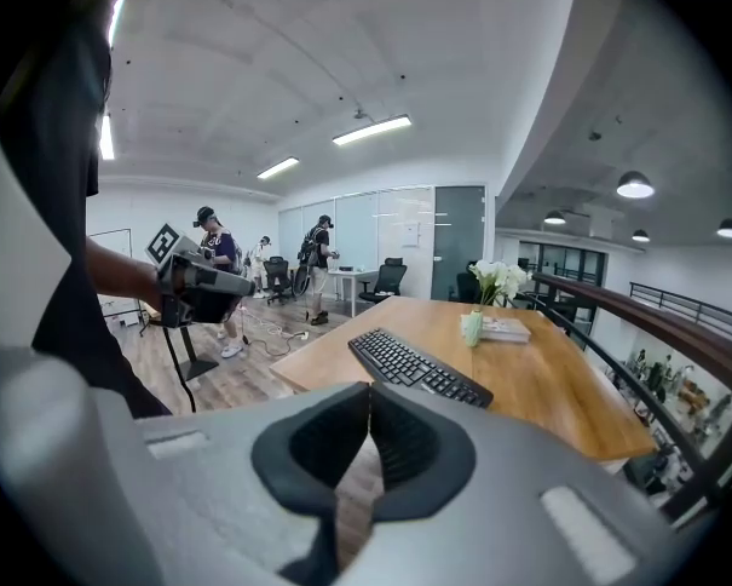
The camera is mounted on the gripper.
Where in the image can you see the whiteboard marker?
I can't find the whiteboard marker in this picture.
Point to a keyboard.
(416, 366)
